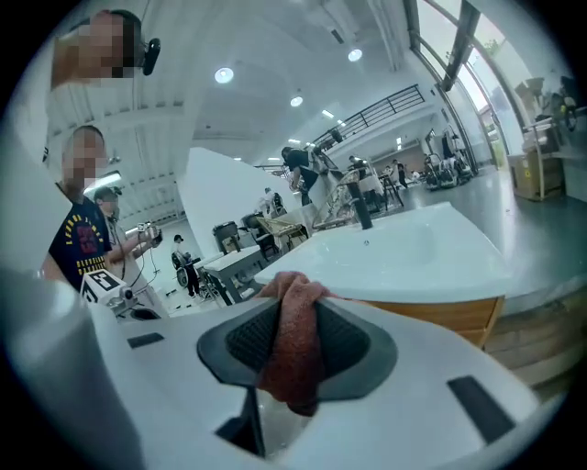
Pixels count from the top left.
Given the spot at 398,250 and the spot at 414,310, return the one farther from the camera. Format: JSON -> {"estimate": "spot at 398,250"}
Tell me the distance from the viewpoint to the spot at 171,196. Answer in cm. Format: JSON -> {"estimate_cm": 337}
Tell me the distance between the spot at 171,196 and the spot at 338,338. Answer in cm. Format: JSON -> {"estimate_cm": 528}
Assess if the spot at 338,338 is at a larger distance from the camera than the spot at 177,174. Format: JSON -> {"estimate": false}
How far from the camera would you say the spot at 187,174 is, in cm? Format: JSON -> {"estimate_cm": 277}
